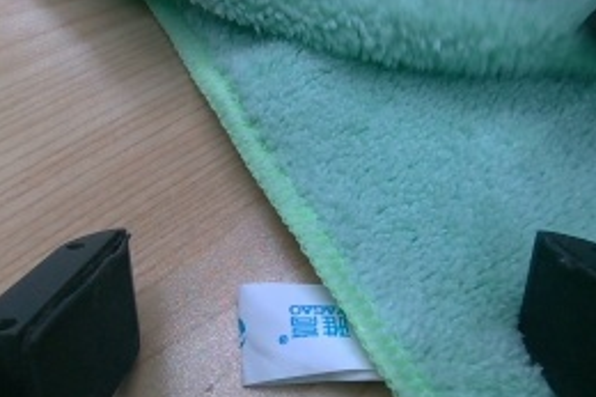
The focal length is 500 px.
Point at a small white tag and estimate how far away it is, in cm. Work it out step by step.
Pixel: (299, 345)
Edges: (306, 285), (310, 381)
Size in pixels = √((310 - 306)² + (381 - 285)²) = 96 px
Physical size ≈ 1.9 cm
Depth = focal length · physical size / size in pixels = 500 · 1.9 / 96 = 9.9 cm
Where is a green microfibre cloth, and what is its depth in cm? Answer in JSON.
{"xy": [418, 166], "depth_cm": 10.9}
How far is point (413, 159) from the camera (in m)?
0.11
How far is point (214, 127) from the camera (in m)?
0.12
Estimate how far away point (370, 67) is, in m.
0.12
